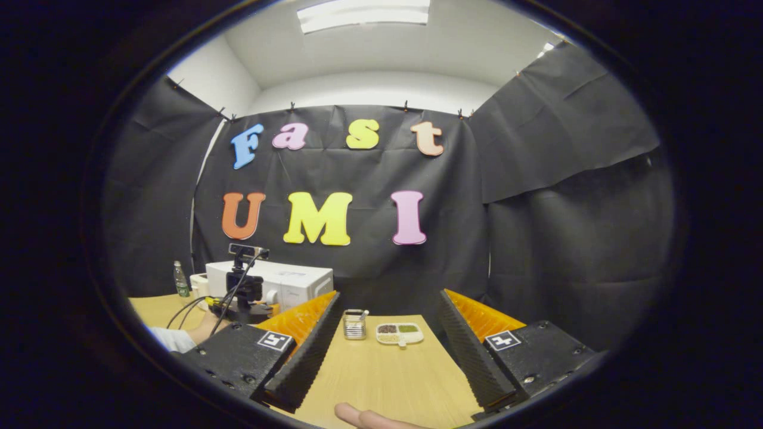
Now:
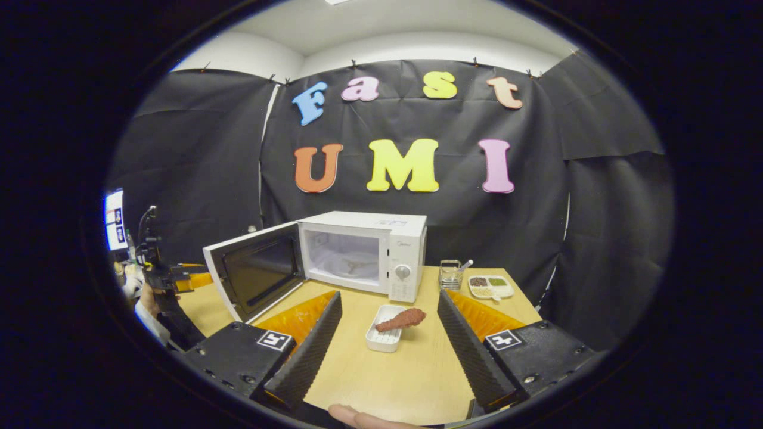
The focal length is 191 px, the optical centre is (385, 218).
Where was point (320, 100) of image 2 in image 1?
[254, 144]
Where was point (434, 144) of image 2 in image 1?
[348, 198]
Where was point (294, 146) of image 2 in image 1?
[224, 190]
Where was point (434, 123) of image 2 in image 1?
[351, 176]
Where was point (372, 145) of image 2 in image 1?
[291, 197]
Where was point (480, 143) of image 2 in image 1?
[393, 195]
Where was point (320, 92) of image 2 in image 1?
[256, 135]
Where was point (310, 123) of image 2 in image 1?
[242, 167]
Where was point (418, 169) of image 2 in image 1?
[331, 223]
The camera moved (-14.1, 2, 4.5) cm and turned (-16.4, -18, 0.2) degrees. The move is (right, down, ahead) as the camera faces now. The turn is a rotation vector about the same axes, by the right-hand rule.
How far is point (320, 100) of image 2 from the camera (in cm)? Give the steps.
In image 1: (254, 144)
Lens distortion: too large to triangulate
Depth ≈ 94.1 cm
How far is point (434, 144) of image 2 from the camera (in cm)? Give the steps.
In image 1: (348, 198)
Lens distortion: too large to triangulate
Depth ≈ 88.2 cm
